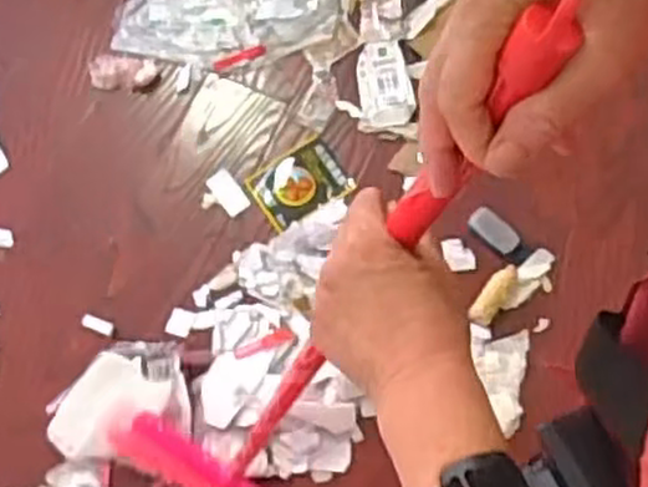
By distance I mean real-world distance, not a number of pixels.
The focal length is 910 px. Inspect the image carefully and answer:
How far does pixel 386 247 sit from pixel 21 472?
2.952 feet

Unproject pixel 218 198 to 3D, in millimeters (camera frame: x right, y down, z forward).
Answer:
(-155, -68, 1308)

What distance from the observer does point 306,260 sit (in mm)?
1265

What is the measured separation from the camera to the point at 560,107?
1.101 feet

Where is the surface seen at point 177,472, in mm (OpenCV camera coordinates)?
(-178, 270, 1108)

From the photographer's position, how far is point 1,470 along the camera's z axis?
47.38 inches

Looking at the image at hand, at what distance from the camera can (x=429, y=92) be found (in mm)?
370

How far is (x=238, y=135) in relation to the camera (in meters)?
1.344

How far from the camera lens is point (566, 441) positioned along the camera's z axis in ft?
1.377

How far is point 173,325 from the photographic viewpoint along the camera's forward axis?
1.257 metres

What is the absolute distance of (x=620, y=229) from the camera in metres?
1.285

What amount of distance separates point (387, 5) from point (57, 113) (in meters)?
0.525

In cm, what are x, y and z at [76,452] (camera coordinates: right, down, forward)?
(-32.0, 26.5, 118.4)

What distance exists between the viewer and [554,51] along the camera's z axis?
0.321 metres
